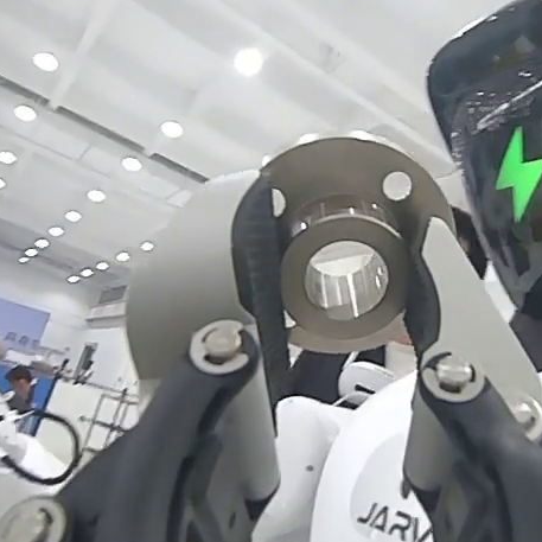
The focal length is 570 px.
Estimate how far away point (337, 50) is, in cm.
560.6
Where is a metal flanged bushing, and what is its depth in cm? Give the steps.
Pixel: (359, 203)
Edges: (350, 135), (378, 344)
Apparent size = √((378 - 350)² + (344 - 135)²) = 211 px
Physical size ≈ 5.1 cm
Depth = focal length × physical size / apparent size = 570 × 5.1 / 211 = 13.8 cm
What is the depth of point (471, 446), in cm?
8.2
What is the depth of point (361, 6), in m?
5.205
